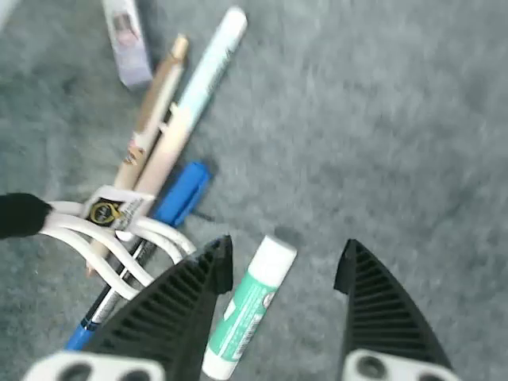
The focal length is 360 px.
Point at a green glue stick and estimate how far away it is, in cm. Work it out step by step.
Location: (242, 313)
Endpoints: (230, 300), (262, 317)
Size in pixels = √((262 - 230)² + (317 - 300)²) = 36 px
Actual size ≈ 2.0 cm
Depth = focal length × actual size / size in pixels = 360 × 2.0 / 36 = 20.0 cm
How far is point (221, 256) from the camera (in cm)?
11.5
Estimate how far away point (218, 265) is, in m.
0.114
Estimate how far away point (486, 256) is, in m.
0.208
